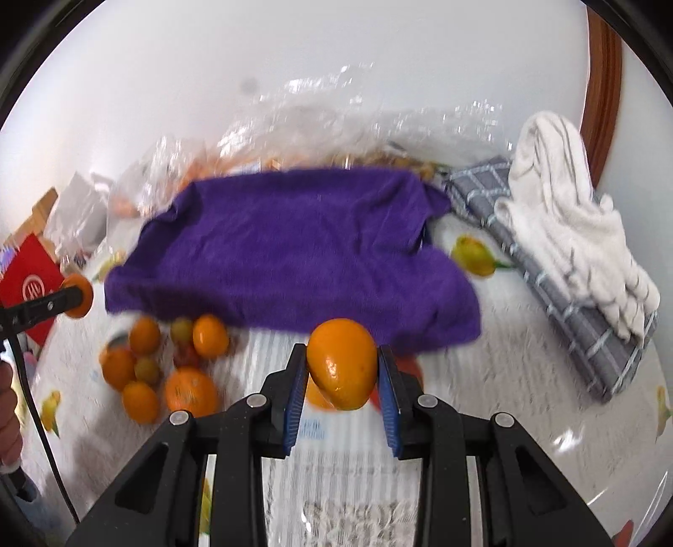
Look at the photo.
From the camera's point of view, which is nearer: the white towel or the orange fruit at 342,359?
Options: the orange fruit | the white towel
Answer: the orange fruit
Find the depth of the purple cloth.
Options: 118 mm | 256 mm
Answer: 256 mm
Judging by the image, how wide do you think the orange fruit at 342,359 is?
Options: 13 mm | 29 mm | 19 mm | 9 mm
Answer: 29 mm
